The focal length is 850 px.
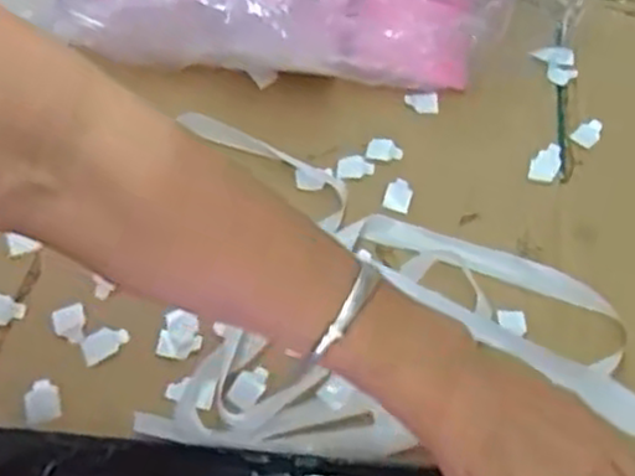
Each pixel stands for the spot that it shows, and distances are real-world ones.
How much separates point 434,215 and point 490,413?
229mm

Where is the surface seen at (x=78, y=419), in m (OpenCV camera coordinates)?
(-0.134, 0.101, 0.540)

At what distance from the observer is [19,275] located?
1.932 feet

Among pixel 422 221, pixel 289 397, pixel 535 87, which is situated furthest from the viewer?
pixel 535 87

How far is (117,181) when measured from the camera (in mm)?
350

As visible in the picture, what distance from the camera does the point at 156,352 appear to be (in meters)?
0.562

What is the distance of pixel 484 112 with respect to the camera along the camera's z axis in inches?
26.03

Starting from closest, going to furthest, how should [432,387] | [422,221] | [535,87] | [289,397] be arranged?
[432,387], [289,397], [422,221], [535,87]

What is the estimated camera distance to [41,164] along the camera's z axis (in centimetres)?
34.2

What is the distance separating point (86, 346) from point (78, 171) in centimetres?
24.2

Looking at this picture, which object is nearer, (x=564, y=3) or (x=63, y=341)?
(x=63, y=341)

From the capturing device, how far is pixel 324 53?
2.088 ft

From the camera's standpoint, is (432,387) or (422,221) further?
(422,221)

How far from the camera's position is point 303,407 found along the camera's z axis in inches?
20.93

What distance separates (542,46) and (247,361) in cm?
36.2

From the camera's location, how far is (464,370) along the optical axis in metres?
0.407

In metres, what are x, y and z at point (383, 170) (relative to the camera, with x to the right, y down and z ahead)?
(0.050, -0.051, 0.628)

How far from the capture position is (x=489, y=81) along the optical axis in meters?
0.673

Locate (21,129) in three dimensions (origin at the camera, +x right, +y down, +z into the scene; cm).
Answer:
(-10.8, -4.2, 33.2)

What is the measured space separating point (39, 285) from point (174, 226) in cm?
25.6

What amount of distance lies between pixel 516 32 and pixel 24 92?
482 mm

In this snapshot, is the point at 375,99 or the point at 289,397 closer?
the point at 289,397
